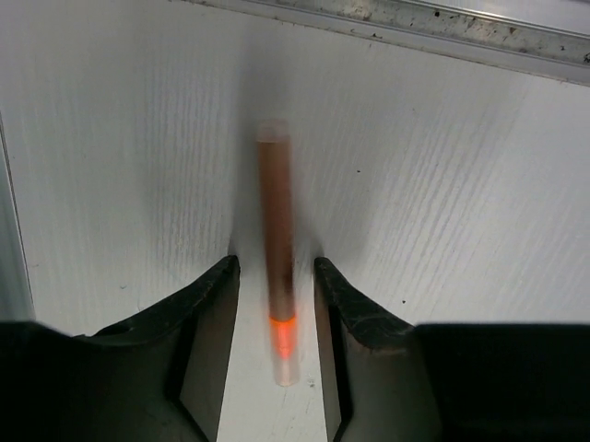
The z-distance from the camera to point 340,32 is 11.3 cm.
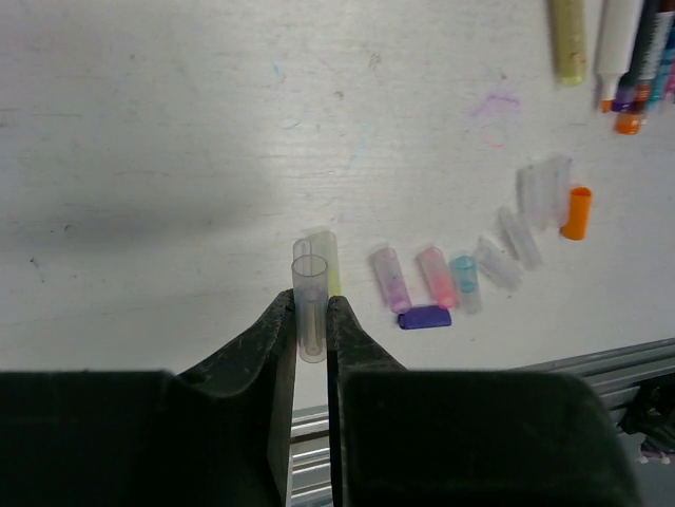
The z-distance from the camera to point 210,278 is 19.9 cm.
